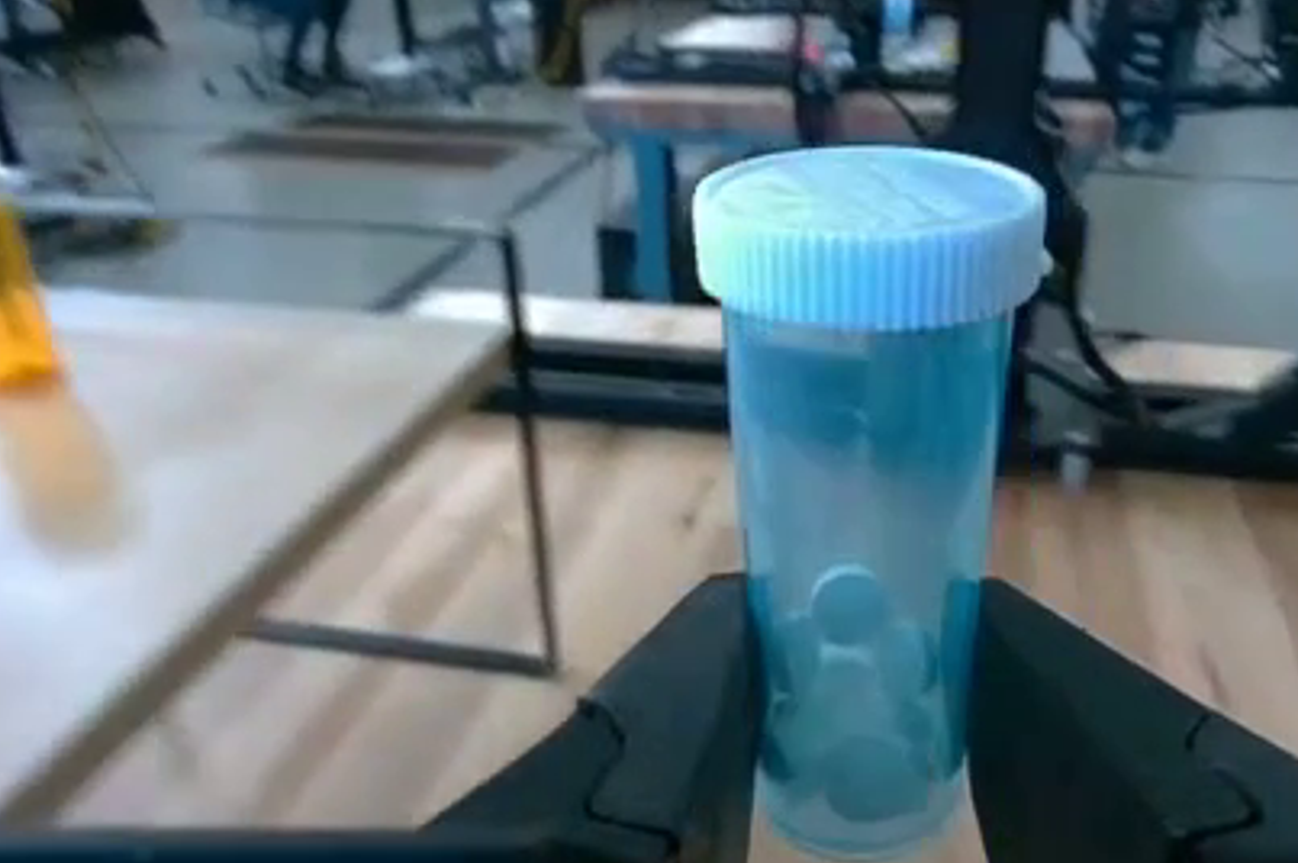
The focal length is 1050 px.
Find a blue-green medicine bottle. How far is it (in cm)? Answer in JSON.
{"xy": [858, 516], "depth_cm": 8.6}
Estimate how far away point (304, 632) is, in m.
0.43
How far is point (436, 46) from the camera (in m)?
5.18
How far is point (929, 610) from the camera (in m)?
0.09
